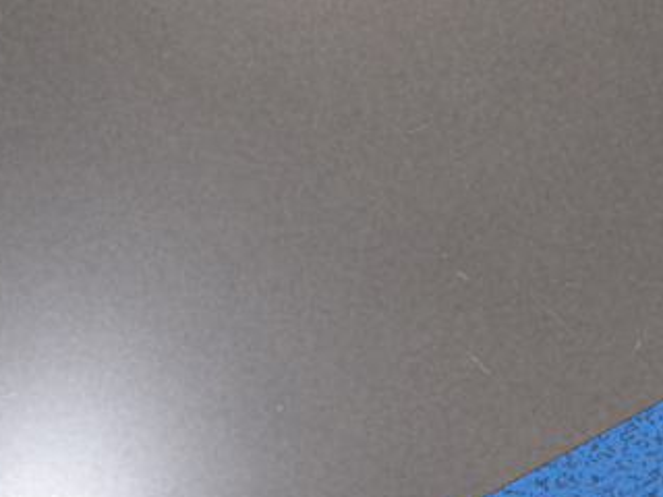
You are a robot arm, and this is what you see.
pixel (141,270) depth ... 39 cm
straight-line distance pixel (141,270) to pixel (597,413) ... 15 cm
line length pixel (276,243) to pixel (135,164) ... 5 cm
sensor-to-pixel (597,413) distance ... 41 cm
